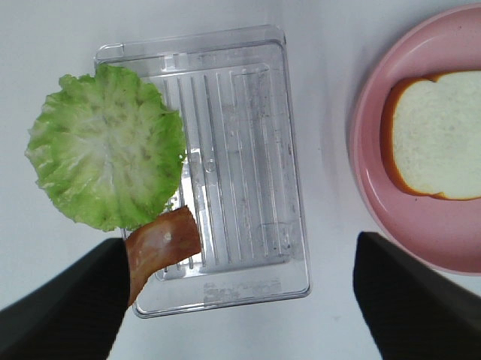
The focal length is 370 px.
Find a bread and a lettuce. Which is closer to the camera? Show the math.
Bread: at (430, 139), depth ≈ 29.0 cm
Lettuce: at (106, 151), depth ≈ 25.6 cm
Depths: 25.6 < 29.0
Closer: lettuce
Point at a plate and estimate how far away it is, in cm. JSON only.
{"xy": [438, 230], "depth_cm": 31.9}
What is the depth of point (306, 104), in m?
0.312
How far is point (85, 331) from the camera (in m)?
0.090
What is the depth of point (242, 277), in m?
0.323
